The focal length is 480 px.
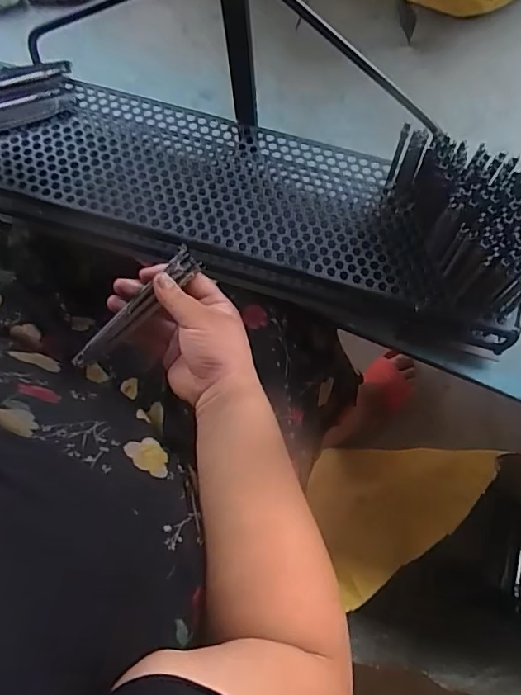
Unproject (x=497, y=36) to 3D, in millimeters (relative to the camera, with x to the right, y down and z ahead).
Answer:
(301, -395, 582)

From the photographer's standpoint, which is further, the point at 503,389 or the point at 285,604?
the point at 503,389

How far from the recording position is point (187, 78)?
600 mm

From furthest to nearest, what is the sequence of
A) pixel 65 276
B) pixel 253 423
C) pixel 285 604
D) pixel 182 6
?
1. pixel 182 6
2. pixel 65 276
3. pixel 253 423
4. pixel 285 604

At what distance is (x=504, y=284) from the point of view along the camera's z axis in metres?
0.367

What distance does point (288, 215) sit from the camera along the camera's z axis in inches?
17.37

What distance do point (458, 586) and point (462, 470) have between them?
19.3cm

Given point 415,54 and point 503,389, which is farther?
point 415,54

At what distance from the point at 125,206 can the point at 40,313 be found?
0.147 metres

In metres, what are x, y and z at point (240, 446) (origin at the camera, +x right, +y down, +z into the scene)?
(-0.014, 0.078, 0.385)

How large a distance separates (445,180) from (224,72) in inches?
14.21

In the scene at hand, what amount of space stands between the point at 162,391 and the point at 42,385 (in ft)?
0.317

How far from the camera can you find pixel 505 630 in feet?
2.171

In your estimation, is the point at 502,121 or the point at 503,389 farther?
the point at 502,121

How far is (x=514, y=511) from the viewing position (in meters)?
0.755

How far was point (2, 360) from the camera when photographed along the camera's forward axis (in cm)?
43.0

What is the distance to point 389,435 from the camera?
863mm

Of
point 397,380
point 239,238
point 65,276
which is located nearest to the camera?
point 239,238

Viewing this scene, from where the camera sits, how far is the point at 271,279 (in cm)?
46.1

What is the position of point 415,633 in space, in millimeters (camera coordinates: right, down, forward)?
(219, 401, 669)

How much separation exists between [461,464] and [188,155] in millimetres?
547

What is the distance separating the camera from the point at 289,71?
0.604m

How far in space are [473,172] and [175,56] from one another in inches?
16.77
